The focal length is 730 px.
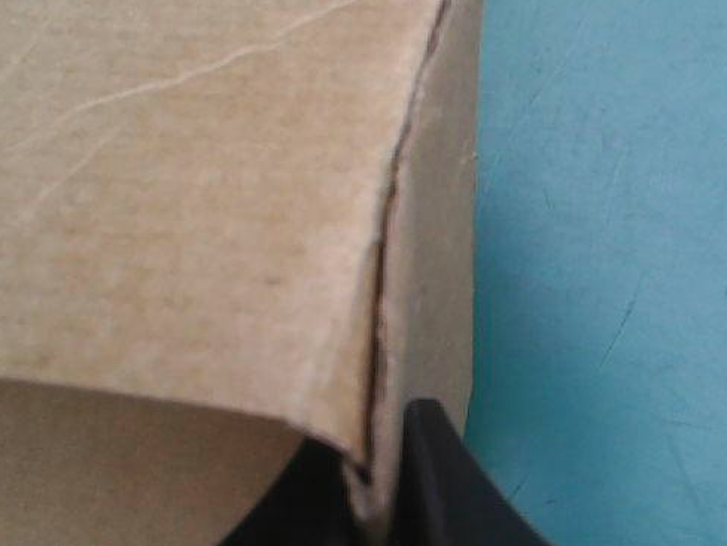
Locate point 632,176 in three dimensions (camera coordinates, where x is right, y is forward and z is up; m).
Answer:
(0.107, 0.293, 0.038)

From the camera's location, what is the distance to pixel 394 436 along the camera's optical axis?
0.098m

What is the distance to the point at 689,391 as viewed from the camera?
28.2 cm

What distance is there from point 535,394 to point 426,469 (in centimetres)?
21.1

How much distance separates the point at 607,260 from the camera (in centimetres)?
29.2

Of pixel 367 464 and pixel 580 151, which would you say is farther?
pixel 580 151

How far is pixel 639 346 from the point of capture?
0.287 m

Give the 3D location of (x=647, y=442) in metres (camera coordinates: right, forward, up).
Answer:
(0.109, 0.285, -0.065)

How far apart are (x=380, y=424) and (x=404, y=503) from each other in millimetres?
18

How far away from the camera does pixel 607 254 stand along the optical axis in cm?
29.3

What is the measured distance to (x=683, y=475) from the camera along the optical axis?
281 mm

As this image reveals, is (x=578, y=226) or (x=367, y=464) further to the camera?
(x=578, y=226)

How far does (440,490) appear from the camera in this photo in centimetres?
8.9

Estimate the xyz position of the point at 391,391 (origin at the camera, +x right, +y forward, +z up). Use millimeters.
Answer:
(4, 94, -15)

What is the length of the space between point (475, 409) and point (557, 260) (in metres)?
0.069

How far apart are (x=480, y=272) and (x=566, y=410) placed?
65 millimetres

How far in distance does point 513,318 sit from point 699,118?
10.7 cm

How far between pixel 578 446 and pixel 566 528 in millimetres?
32

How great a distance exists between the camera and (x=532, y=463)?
0.294m

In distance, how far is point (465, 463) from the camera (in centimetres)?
9.6
